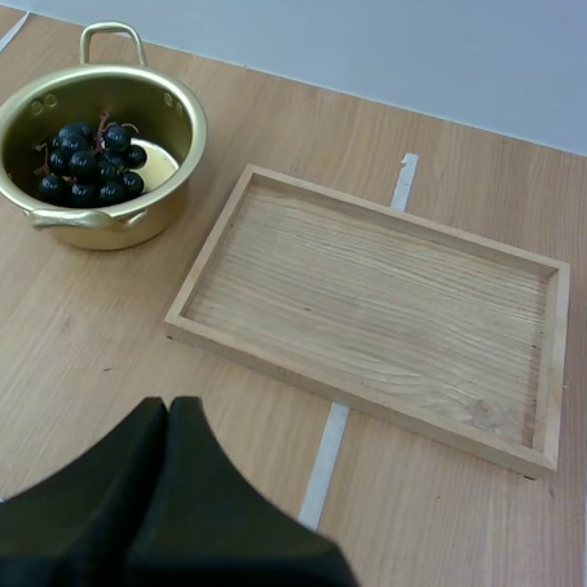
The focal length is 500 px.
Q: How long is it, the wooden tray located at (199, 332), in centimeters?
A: Around 26.2 cm.
